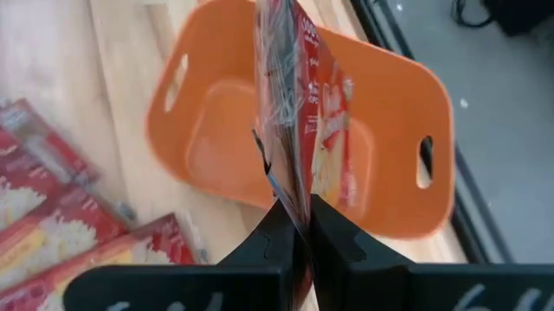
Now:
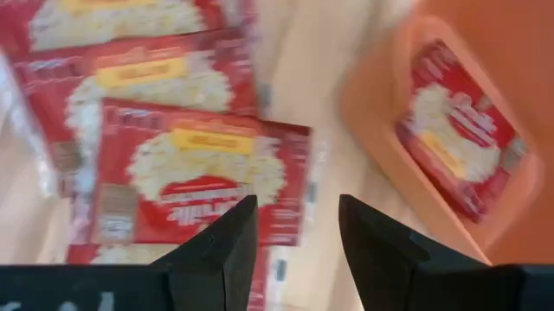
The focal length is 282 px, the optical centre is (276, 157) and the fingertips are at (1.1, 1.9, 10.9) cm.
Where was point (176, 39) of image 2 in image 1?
[24, 221]
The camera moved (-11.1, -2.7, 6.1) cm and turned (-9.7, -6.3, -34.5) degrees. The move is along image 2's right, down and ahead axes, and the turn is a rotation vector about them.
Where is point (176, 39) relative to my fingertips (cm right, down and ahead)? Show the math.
Match in image 1: (24, 221)
Lens distortion: small
Corrected for the turn = (24, 221) rotated by (9.7, 6.3, 34.5) degrees = (90, 38)
Parallax in x = 90 - 176 = -86 px
Pixels from centre = 90 - 276 = -186 px
Depth = (focal length · move right - pixels from centre · move ahead) / parallax = (282 · (-11.1) - (-186) · 6.1) / (-86) = (-3130.2 - (-1134.6)) / (-86) = -1995.6 / (-86) = 23.2 cm
Right of the camera ≈ -8.4 cm
Down from the camera ≈ -9.9 cm
From the fingertips = (right, down, depth) - fingertips = (-8.4, -9.9, 23.2) - (1.1, 1.9, 10.9) = (-9.5, -11.8, 12.3) cm
Would closing now pinch that exact spot? no
